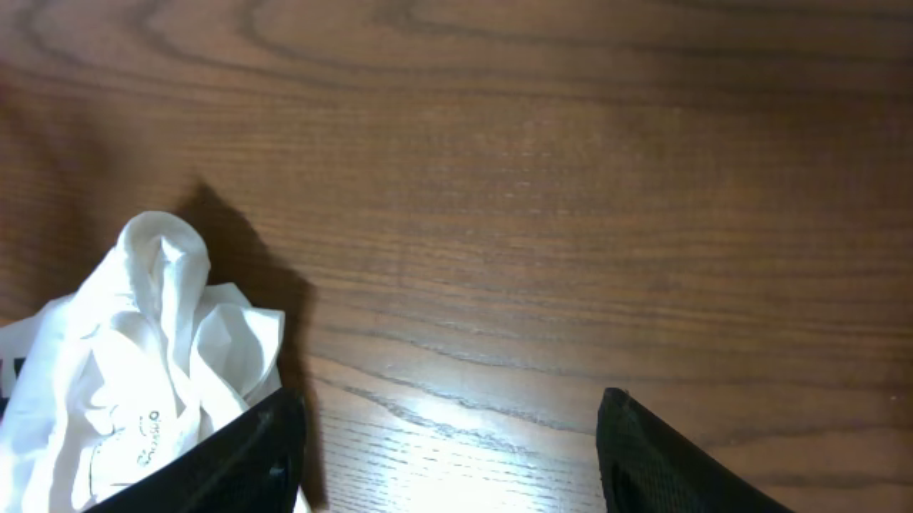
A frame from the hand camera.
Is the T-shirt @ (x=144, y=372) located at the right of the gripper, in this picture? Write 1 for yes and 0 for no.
0
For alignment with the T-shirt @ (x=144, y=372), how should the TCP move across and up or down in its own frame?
Move the gripper 17.2 centimetres to the left and 9.5 centimetres down.
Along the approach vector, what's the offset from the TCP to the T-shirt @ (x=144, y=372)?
13.2 centimetres along the approach axis.
